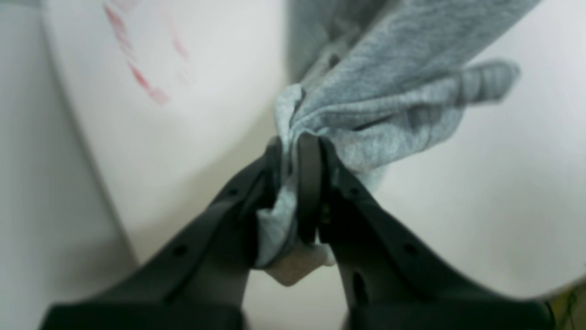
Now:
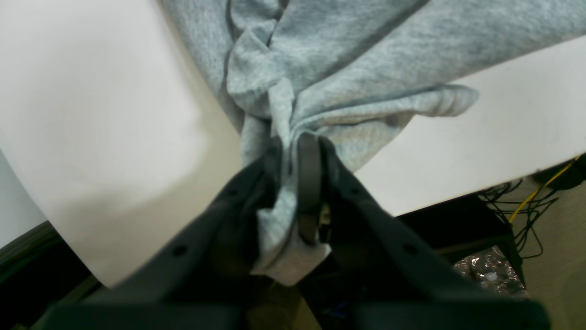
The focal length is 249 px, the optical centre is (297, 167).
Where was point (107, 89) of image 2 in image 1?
hidden
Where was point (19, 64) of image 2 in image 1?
[165, 180]
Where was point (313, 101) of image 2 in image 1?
moved
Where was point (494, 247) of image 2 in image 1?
out of view
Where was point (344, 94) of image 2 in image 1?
moved
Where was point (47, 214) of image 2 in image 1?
hidden
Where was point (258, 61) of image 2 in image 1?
hidden
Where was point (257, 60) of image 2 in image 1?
hidden
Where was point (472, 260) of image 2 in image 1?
out of view
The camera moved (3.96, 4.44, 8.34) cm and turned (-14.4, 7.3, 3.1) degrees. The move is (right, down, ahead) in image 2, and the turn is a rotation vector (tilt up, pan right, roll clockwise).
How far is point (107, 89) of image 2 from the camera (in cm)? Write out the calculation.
In image 1: hidden, so can't triangulate
Estimated depth ~ 21.7 cm
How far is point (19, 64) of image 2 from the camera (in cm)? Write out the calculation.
In image 1: (165, 180)
Lens distortion: too large to triangulate
Estimated depth ~ 23.5 cm
